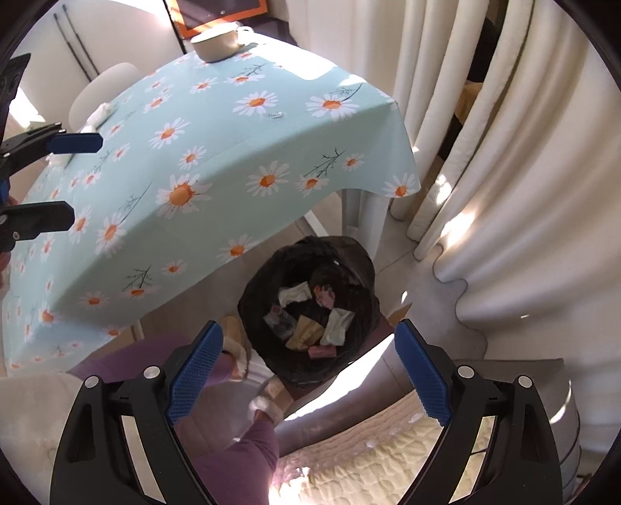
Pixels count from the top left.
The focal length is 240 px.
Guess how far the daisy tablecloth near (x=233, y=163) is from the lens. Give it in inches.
8.8in.

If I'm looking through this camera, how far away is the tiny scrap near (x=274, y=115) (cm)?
24.4cm.

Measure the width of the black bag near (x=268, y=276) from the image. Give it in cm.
28.2cm.

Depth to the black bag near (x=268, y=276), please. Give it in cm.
48.0cm.

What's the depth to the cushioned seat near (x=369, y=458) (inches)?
15.3in.

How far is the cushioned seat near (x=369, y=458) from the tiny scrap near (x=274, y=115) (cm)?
66.8cm.

